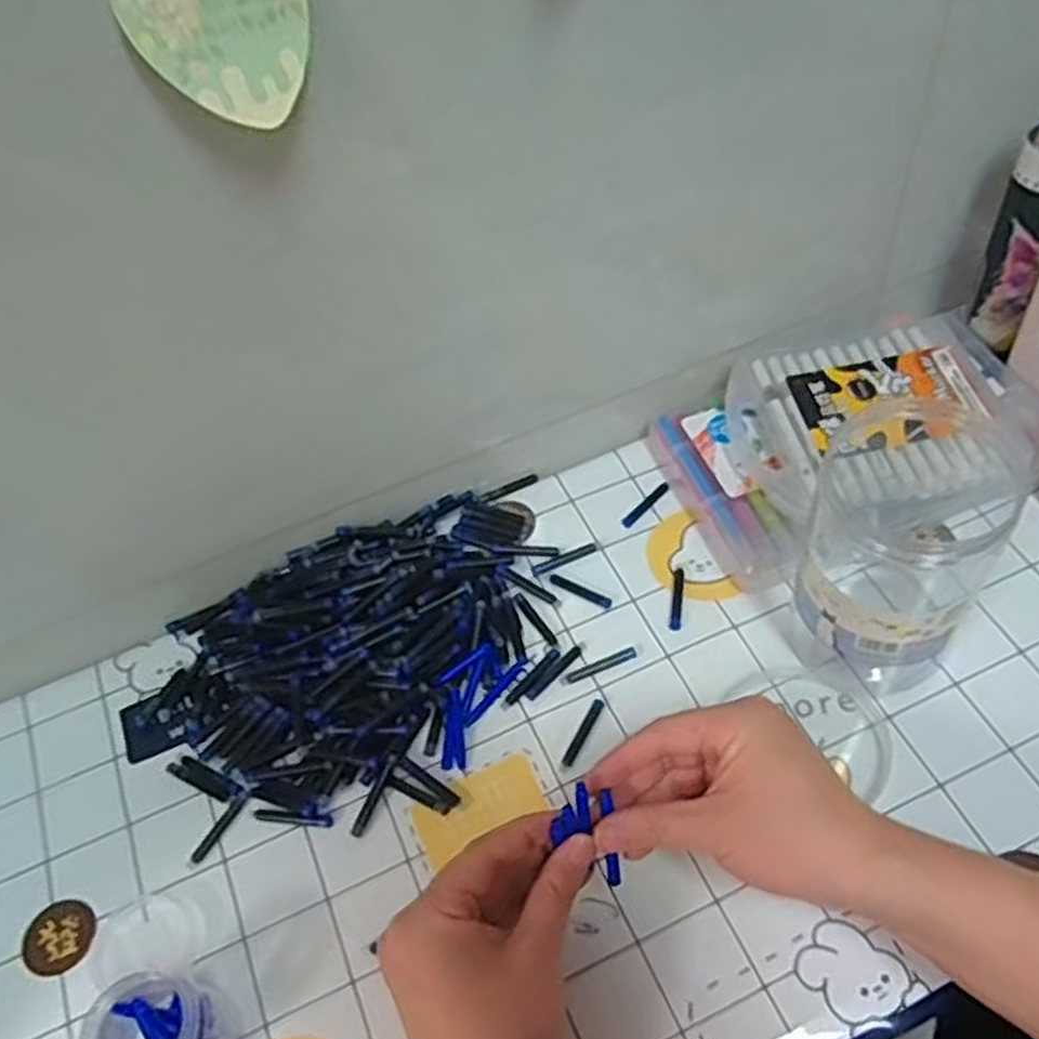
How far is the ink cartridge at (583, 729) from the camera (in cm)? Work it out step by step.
Edges: (602, 698), (563, 768)
Real size ≈ 4.8 cm
Size in pixels = √((602 − 563)² + (768 − 698)²) = 80 px
Focal length ≈ 860 px
Distance from the camera = focal length × real size / size in pixels = 860 × 4.8 / 80 = 51.6 cm
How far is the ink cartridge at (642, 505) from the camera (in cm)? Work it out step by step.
Edges: (623, 528), (668, 483)
Real size ≈ 4.5 cm
Size in pixels = √((668 − 623)² + (528 − 483)²) = 64 px
Distance from the camera = focal length × real size / size in pixels = 860 × 4.5 / 64 = 60.5 cm
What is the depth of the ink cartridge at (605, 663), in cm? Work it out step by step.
Edges: (564, 682), (637, 651)
Real size ≈ 5.1 cm
Size in pixels = √((637 − 564)² + (682 − 651)²) = 79 px
Distance from the camera = focal length × real size / size in pixels = 860 × 5.1 / 79 = 55.5 cm
